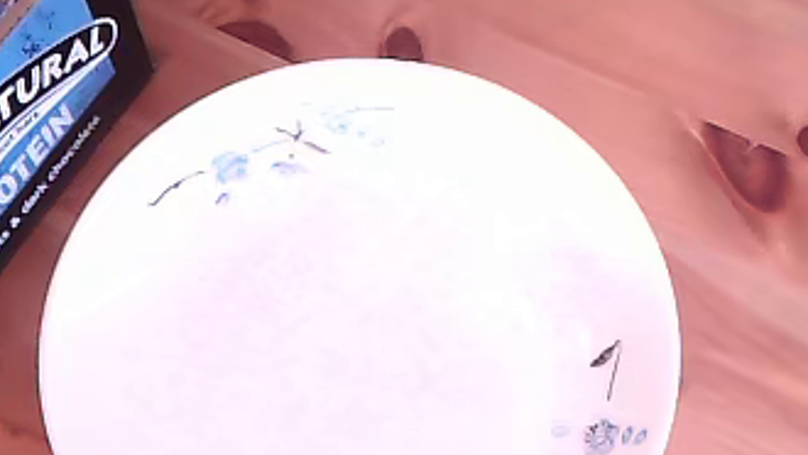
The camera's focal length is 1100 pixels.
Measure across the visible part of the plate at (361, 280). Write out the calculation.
True span ≈ 19.3 cm
Edges: (42, 336), (677, 341)
Span in the image = √((677 − 42)² + (341 − 336)²) = 635 px
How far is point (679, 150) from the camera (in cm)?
39.2
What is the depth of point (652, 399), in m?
0.325
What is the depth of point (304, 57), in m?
0.417
